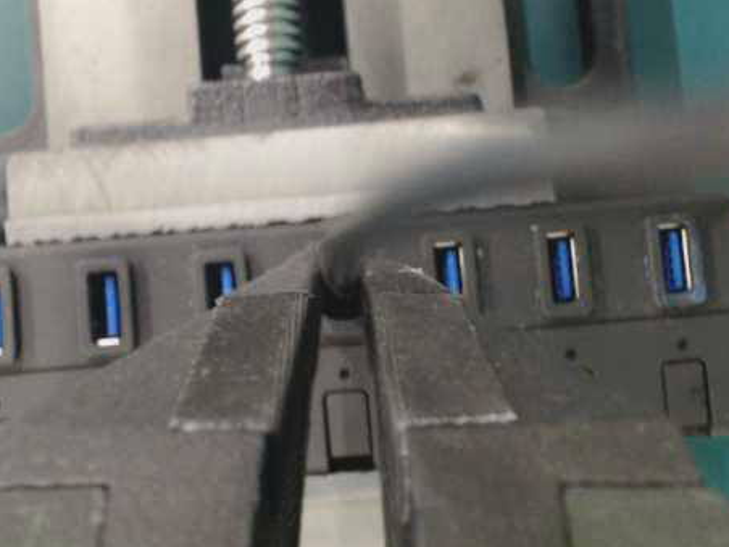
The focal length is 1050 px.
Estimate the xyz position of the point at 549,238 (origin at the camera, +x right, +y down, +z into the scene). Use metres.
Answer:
(0.034, -0.007, 0.193)

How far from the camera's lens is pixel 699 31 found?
0.253 metres

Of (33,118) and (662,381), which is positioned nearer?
(662,381)

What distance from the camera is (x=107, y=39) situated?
21.7 cm

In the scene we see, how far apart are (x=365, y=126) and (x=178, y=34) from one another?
0.170 ft

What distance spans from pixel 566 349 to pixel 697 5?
110 millimetres

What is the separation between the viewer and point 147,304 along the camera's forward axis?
0.616ft

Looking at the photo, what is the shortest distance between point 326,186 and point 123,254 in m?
0.039

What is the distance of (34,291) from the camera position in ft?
0.612

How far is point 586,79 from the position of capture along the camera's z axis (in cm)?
24.0

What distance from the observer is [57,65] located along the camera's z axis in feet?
0.711

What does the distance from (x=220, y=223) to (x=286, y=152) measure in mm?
18

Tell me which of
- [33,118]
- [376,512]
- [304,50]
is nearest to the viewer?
[376,512]

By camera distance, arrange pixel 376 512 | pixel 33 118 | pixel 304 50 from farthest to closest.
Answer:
1. pixel 33 118
2. pixel 304 50
3. pixel 376 512

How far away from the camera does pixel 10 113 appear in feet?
0.805

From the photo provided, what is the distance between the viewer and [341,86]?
0.199 meters

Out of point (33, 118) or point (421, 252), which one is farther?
point (33, 118)

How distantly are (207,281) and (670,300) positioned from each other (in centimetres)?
8.4

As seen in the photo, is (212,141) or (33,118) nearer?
(212,141)

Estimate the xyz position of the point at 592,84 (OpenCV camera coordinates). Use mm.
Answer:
(52, -43, 240)

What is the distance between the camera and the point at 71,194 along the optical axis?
190 mm

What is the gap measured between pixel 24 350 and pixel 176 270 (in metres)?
0.030

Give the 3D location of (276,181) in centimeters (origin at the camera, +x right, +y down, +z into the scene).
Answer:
(-1.6, -1.7, 19.1)
